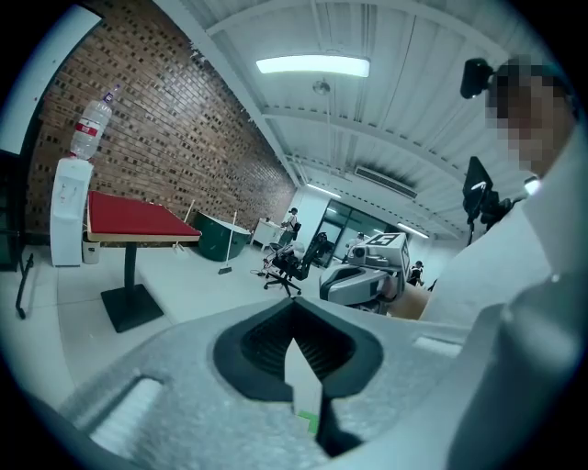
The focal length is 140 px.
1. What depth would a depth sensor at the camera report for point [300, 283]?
Roughly 2.71 metres.
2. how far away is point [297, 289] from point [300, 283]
Roughly 0.37 metres.
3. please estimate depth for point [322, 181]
Roughly 4.73 metres.
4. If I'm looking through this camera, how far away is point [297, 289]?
Roughly 2.34 metres.
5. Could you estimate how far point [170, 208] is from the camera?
Roughly 1.49 metres.
